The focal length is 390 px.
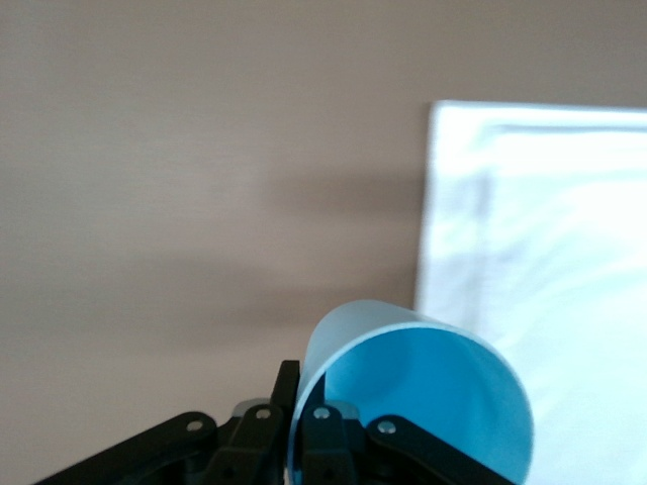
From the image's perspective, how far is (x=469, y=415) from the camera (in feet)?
0.52

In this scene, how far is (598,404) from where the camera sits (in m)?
0.32

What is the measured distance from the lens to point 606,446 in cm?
32.5

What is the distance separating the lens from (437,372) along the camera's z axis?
182 millimetres

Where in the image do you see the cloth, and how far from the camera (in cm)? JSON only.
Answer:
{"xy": [547, 202], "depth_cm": 29.1}

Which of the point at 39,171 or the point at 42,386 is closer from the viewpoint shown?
the point at 39,171

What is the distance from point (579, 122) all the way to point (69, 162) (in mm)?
366

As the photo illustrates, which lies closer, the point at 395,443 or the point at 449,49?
the point at 395,443

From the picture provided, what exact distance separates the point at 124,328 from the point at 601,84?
0.39 metres

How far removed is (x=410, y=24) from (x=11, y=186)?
30.0 centimetres

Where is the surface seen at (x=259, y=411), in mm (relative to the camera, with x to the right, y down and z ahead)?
(-21, 50, 119)

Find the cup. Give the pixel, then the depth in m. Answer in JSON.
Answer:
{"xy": [424, 405], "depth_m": 0.182}

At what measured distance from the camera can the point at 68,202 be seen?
27.5 centimetres

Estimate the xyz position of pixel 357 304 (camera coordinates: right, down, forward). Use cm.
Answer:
(1.9, 3.5, 24.0)

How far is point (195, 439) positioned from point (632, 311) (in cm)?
34.5

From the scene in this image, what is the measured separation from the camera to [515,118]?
280 mm

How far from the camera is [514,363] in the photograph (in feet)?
1.02

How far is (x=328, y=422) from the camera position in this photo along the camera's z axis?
0.371 feet

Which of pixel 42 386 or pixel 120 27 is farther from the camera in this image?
pixel 42 386
